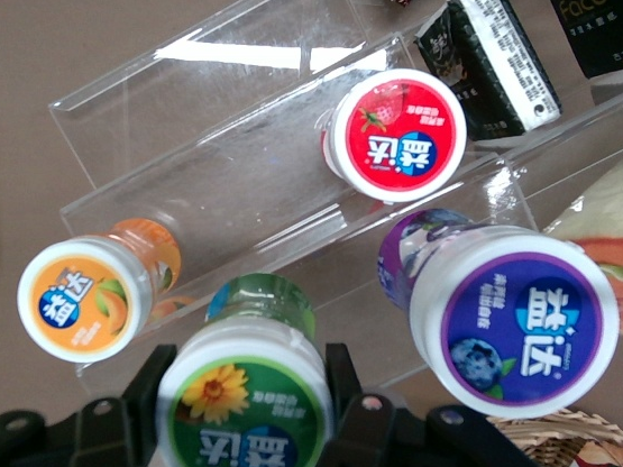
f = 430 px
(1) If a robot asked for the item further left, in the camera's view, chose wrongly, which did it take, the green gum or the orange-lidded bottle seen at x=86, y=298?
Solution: the green gum
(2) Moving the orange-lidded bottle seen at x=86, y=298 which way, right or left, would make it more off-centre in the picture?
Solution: left
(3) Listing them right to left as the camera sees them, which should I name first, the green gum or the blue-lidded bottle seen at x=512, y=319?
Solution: the blue-lidded bottle
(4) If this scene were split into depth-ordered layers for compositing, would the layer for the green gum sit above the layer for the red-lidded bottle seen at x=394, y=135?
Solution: yes
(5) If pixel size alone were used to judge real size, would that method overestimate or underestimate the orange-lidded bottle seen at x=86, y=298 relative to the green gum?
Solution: underestimate
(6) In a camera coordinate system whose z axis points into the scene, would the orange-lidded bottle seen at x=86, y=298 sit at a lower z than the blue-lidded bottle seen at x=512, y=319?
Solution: no
